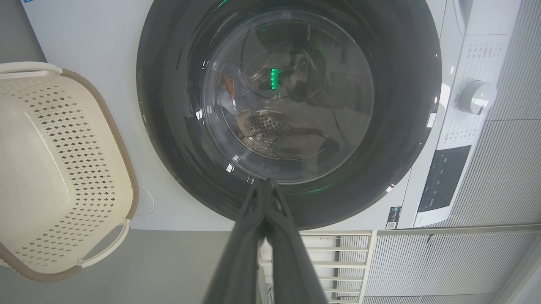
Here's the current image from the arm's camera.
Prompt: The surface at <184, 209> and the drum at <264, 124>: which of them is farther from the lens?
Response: surface at <184, 209>

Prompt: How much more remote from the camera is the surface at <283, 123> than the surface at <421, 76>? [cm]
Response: 10

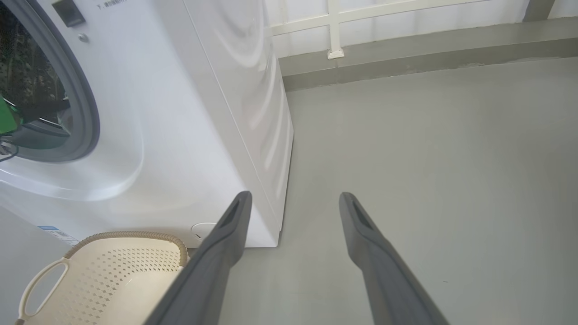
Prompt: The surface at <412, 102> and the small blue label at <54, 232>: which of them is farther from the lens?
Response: surface at <412, 102>

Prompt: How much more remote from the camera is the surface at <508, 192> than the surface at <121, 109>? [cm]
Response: 22

